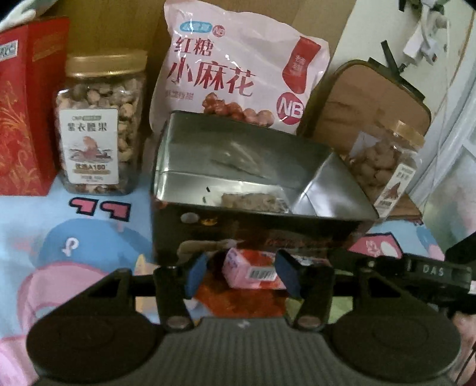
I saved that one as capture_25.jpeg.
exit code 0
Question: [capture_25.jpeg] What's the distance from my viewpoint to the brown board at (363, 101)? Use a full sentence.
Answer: The camera sees the brown board at (363, 101) at a depth of 32.7 cm.

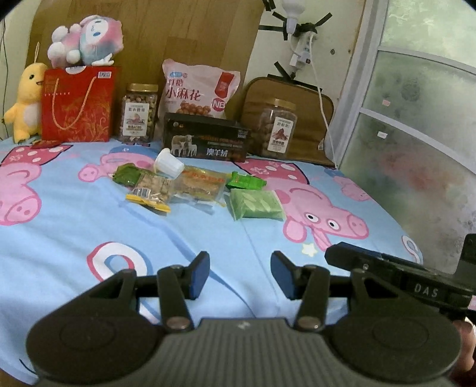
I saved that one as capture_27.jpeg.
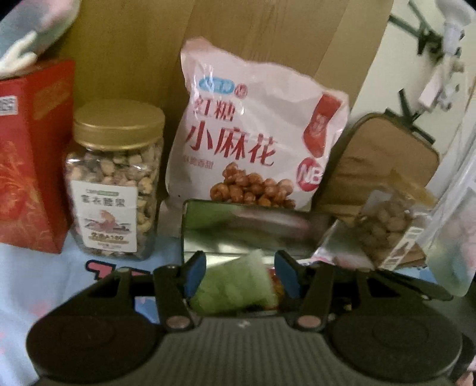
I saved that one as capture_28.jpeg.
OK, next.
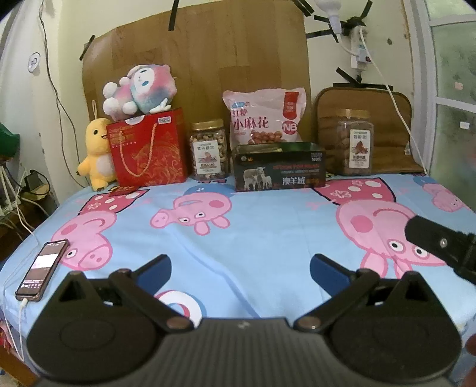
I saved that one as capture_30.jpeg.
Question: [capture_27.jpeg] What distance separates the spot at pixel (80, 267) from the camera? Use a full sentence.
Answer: Measured from the camera, the spot at pixel (80, 267) is 17.7 cm away.

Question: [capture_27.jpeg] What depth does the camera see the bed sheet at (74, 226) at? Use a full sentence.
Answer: The bed sheet at (74, 226) is at a depth of 21.7 cm.

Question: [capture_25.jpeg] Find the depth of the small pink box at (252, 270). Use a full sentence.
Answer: The small pink box at (252, 270) lies at roughly 14.7 cm from the camera.

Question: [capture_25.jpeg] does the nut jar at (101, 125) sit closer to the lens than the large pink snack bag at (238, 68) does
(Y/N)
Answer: Y

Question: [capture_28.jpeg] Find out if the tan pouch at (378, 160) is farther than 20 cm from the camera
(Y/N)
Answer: Y

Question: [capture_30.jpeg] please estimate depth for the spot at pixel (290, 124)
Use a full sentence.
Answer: The spot at pixel (290, 124) lies at roughly 56.8 cm from the camera.

